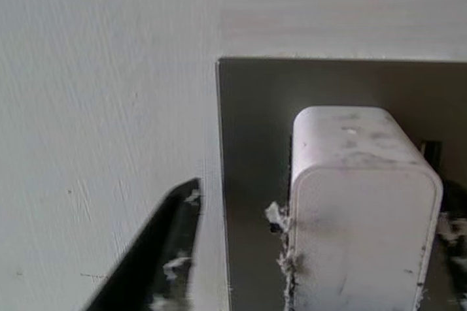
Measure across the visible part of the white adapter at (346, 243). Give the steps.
Actual size ~ 2.9 cm
Endpoints: (289, 241), (431, 246)
Size in the image = sqrt((431 - 289)**2 + (246 - 241)**2) = 142 px
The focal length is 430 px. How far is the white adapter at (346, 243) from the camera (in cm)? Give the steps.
Distance from the camera = focal length * actual size / size in the image = 430 * 2.9 / 142 = 8.8 cm
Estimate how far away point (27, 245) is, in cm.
15.0
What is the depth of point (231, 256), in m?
0.14
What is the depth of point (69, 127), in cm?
13.0
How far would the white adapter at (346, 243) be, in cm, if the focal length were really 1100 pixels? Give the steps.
Distance from the camera = focal length * actual size / size in the image = 1100 * 2.9 / 142 = 22.5 cm
